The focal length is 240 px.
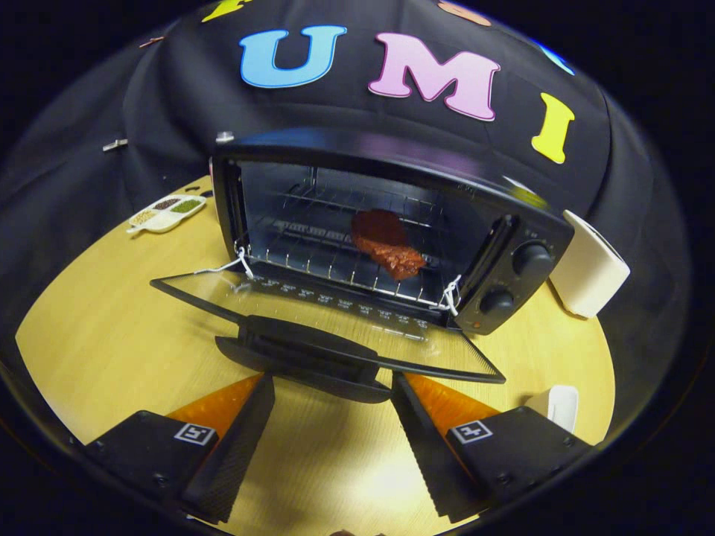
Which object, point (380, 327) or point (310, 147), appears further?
point (380, 327)

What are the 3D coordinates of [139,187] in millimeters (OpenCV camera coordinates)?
(-667, -308, 490)

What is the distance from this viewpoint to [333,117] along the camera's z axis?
0.557 m

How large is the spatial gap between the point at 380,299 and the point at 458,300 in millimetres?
85

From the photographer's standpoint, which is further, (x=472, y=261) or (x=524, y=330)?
(x=524, y=330)

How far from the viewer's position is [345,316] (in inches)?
10.50

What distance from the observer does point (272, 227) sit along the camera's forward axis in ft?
0.958

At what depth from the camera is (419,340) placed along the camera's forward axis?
255 millimetres

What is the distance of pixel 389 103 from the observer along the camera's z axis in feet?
1.698

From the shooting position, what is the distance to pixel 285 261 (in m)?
0.272

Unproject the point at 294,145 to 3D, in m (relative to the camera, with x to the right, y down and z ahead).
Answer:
(-0.045, -0.108, 0.160)

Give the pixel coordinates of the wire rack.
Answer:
(325,254)

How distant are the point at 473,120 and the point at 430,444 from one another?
2.553 ft

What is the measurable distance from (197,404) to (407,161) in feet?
0.719

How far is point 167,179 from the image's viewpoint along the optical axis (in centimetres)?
58.2

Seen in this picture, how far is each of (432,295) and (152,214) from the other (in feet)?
1.774

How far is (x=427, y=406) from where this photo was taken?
103mm

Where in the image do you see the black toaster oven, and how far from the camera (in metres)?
(369, 156), 0.156 metres
